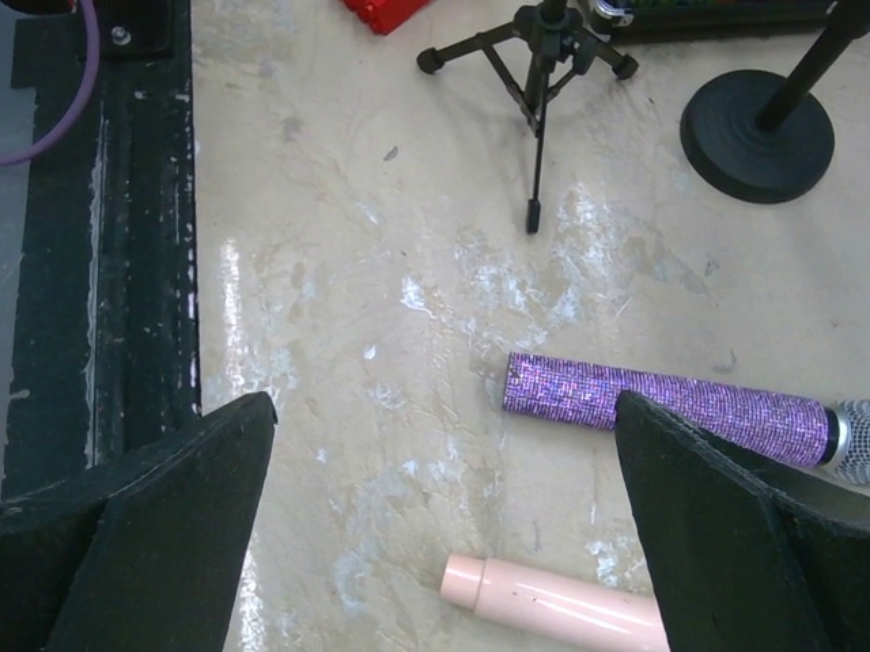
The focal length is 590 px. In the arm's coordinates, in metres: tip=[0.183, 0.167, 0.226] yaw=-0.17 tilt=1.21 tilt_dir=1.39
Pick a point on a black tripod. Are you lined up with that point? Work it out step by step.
Black tripod: at (553, 30)
Spot straight below the gripper: (433, 519)
Error right in the picture ≈ 0.066 m
Error up in the picture ≈ 0.263 m
Picture right, in the arm's axes = (cos(yaw), sin(yaw)) = (cos(-0.17), sin(-0.17)) = (0.986, -0.169)
Picture up, in the arm's axes = (-sin(yaw), cos(yaw)) = (0.169, 0.986)
Move = error right × picture right + error up × picture up = 0.066 × (0.986, -0.169) + 0.263 × (0.169, 0.986) = (0.110, 0.248) m
Goal = tip + move = (0.183, 0.167) + (0.110, 0.248) = (0.293, 0.415) m
Distance to move = √(0.110² + 0.248²) = 0.271 m
Lined up (within 0.02 m)? 0.271 ≥ 0.02, so no
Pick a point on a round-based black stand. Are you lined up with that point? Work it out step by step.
Round-based black stand: at (761, 163)
Spot straight below the gripper: (433, 519)
Error right in the picture ≈ 0.231 m
Error up in the picture ≈ 0.239 m
Picture right, in the arm's axes = (cos(yaw), sin(yaw)) = (cos(-0.17), sin(-0.17)) = (0.986, -0.169)
Picture up, in the arm's axes = (-sin(yaw), cos(yaw)) = (0.169, 0.986)
Move = error right × picture right + error up × picture up = 0.231 × (0.986, -0.169) + 0.239 × (0.169, 0.986) = (0.268, 0.197) m
Goal = tip + move = (0.183, 0.167) + (0.268, 0.197) = (0.451, 0.364) m
Distance to move = √(0.268² + 0.197²) = 0.333 m
Lined up (within 0.02 m)? 0.333 ≥ 0.02, so no
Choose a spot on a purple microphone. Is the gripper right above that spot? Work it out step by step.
Purple microphone: at (858, 440)
Spot straight below the gripper: (433, 519)
Error right in the picture ≈ 0.235 m
Error up in the picture ≈ 0.037 m
Picture right, in the arm's axes = (cos(yaw), sin(yaw)) = (cos(-0.17), sin(-0.17)) = (0.986, -0.169)
Picture up, in the arm's axes = (-sin(yaw), cos(yaw)) = (0.169, 0.986)
Move = error right × picture right + error up × picture up = 0.235 × (0.986, -0.169) + 0.037 × (0.169, 0.986) = (0.238, -0.003) m
Goal = tip + move = (0.183, 0.167) + (0.238, -0.003) = (0.421, 0.164) m
Distance to move = √(0.238² + (-0.003)²) = 0.238 m
Lined up (within 0.02 m)? 0.238 ≥ 0.02, so no
